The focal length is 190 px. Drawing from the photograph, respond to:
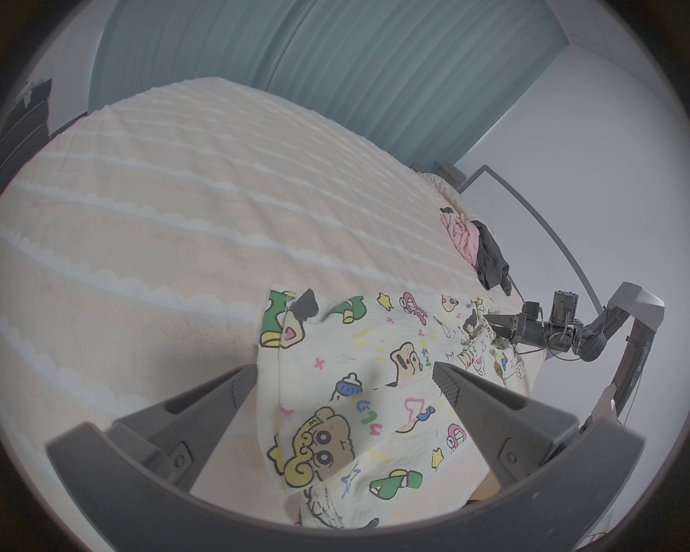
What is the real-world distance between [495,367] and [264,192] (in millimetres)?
487

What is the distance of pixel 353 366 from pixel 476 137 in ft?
7.175

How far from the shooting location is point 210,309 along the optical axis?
0.384ft

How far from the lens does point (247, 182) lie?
0.708 ft

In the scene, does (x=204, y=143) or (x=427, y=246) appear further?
(x=427, y=246)

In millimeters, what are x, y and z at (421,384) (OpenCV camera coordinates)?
(69, 97, 145)

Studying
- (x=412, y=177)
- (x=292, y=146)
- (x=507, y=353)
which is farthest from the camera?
(x=412, y=177)

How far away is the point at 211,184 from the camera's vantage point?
18.1cm

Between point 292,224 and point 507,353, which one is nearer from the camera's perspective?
point 292,224

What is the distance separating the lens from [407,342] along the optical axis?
6.47 inches

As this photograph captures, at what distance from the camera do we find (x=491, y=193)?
3.971 ft

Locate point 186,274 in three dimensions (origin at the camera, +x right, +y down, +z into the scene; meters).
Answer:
(-0.123, -0.002, 0.119)

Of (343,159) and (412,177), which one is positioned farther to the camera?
(412,177)

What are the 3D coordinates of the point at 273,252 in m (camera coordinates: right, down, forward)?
(-0.070, -0.023, 0.177)

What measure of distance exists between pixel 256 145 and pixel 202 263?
287mm

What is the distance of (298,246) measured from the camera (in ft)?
0.659

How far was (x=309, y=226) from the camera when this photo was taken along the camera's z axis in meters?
0.230

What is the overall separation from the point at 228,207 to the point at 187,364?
0.527ft

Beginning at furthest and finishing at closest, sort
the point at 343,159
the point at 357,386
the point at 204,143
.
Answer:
the point at 343,159
the point at 204,143
the point at 357,386

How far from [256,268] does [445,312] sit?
0.284m

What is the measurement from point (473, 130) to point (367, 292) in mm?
2054

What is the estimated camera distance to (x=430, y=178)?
4.095 feet

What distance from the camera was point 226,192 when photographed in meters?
0.187
